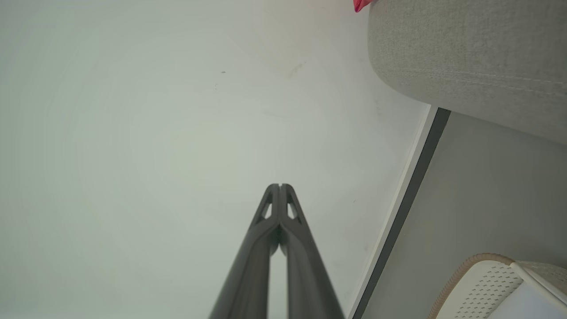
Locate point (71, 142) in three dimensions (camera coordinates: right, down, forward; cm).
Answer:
(-54.4, -9.0, 53.5)

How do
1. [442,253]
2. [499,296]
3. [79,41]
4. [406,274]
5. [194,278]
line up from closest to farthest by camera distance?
1. [499,296]
2. [79,41]
3. [442,253]
4. [406,274]
5. [194,278]

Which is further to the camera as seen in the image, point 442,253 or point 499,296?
point 442,253

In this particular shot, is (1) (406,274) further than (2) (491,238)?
Yes

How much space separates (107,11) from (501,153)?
882mm

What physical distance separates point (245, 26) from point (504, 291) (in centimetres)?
72.6

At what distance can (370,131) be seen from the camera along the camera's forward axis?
580mm

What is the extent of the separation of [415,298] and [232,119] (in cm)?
76.2

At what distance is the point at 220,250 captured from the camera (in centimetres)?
73.7

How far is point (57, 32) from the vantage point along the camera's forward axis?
0.427 metres

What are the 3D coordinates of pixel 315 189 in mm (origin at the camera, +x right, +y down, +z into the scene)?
(102, 39, 651)

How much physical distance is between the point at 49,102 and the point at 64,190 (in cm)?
25.2

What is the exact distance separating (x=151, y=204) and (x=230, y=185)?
247 mm

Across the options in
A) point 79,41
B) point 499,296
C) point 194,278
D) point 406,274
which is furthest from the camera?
point 194,278

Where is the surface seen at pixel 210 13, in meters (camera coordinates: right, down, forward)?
(-0.149, -0.344, 0.440)

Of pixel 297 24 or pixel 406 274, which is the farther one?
pixel 406 274

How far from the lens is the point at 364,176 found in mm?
641

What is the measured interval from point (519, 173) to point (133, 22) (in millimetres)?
849

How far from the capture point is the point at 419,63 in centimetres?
24.0

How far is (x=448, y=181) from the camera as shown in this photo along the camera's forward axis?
56.4 centimetres

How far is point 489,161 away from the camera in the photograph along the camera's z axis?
45.7 cm

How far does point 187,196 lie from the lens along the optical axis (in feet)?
2.080

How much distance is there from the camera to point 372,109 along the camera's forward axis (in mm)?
553
